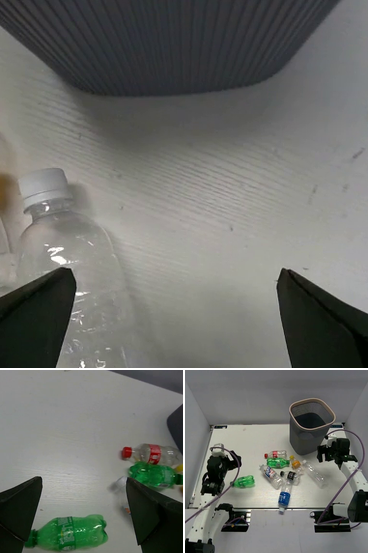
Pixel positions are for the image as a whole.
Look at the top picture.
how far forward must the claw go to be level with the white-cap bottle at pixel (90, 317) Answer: 4.8 cm
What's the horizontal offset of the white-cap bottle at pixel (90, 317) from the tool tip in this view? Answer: 6.9 cm left
